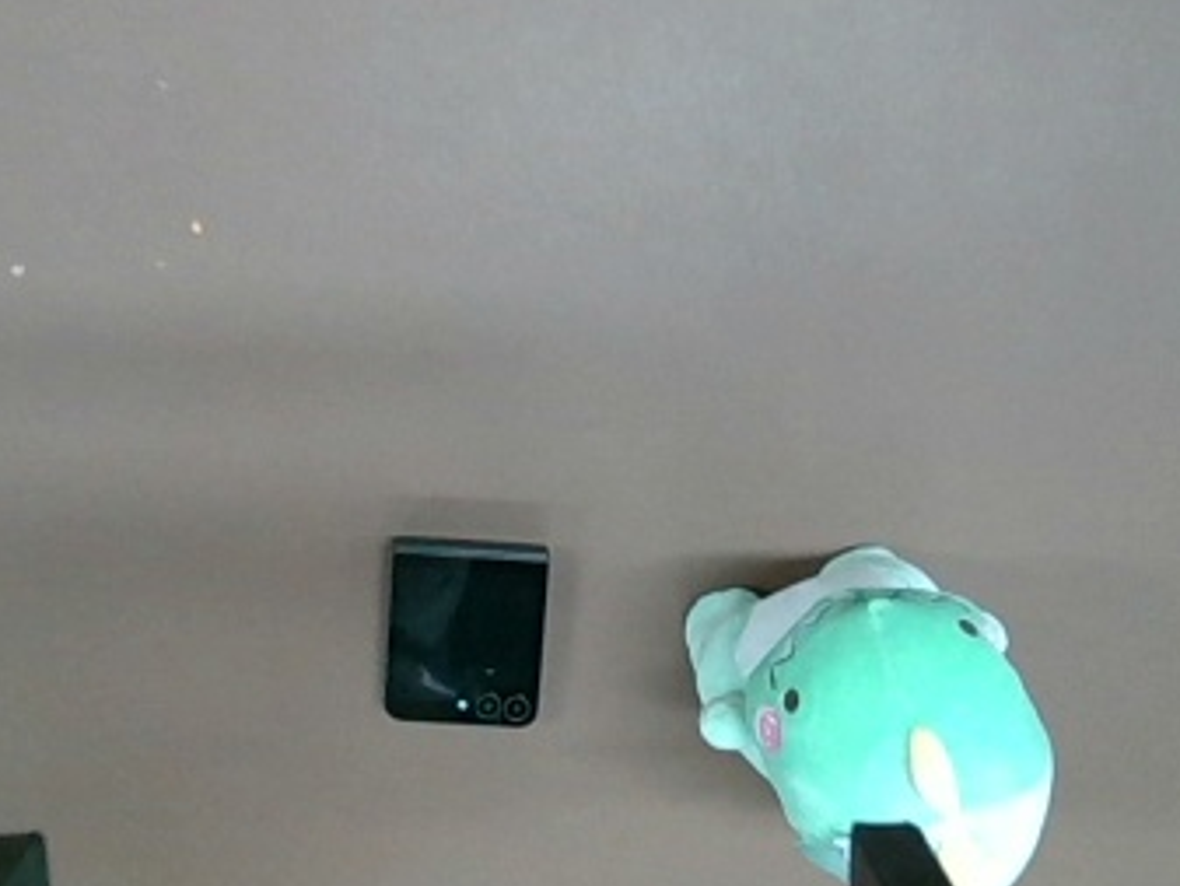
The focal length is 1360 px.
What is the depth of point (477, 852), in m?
0.64
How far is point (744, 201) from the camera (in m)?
0.60
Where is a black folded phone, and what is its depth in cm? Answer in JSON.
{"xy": [463, 628], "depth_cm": 61.0}
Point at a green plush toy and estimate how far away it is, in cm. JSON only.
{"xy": [884, 719], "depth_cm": 44.8}
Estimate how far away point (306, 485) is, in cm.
61.3
